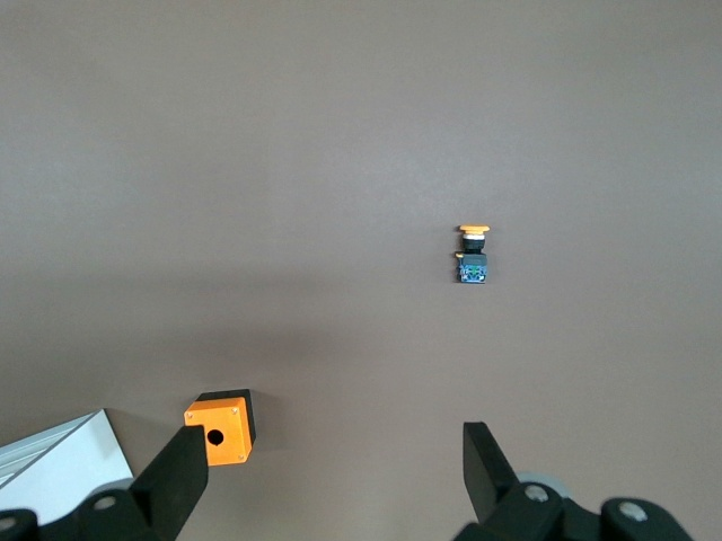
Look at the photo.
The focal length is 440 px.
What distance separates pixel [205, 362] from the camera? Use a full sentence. From the viewpoint of this photo, pixel [205, 362] is 61.6cm away.
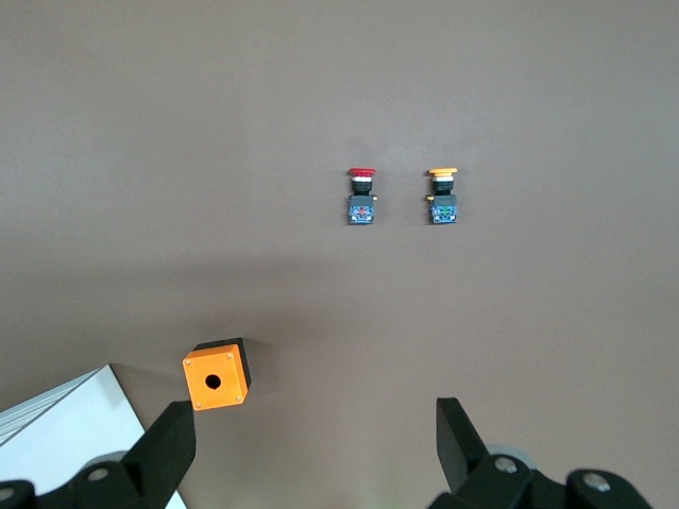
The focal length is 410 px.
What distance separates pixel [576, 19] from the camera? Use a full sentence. From the viewpoint of this photo, pixel [576, 19] is 56.9cm away.
